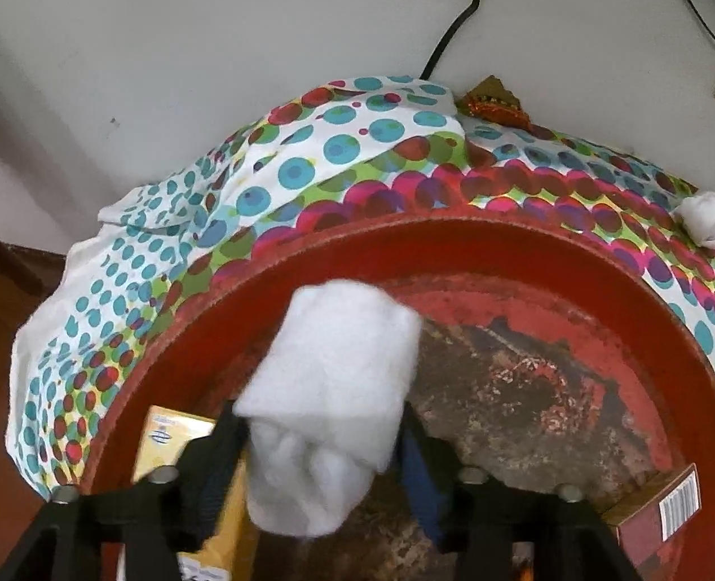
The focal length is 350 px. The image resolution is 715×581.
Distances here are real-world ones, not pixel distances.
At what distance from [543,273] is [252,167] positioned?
0.202 m

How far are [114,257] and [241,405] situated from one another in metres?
0.445

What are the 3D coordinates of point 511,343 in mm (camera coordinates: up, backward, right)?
(-25, -158, 77)

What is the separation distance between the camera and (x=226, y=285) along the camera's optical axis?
0.466 feet

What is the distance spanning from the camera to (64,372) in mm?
269

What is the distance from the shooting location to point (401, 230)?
0.158 m

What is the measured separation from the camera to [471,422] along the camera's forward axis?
140 millimetres

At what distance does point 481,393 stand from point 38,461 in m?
0.447

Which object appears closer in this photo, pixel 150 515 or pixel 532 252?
pixel 150 515

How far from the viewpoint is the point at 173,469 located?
0.225ft

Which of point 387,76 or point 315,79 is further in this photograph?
point 315,79

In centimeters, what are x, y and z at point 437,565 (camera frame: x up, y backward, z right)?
(-11.1, -10.7, 3.7)

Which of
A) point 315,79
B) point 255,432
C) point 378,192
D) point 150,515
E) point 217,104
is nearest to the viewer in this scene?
point 150,515

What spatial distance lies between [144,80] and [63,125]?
0.257 m

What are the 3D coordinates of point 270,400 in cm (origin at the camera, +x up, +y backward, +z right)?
(-3.4, -10.0, -2.6)

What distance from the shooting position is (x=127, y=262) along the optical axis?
1.307ft

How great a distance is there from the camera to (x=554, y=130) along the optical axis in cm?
26.6

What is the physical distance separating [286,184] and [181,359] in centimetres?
13.2

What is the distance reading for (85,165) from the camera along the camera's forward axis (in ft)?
1.558

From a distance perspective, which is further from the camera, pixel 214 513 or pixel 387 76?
pixel 387 76

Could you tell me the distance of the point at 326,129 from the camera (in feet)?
0.740

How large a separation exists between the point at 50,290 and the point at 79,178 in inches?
15.03

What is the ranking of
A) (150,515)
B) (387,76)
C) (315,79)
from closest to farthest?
(150,515), (387,76), (315,79)
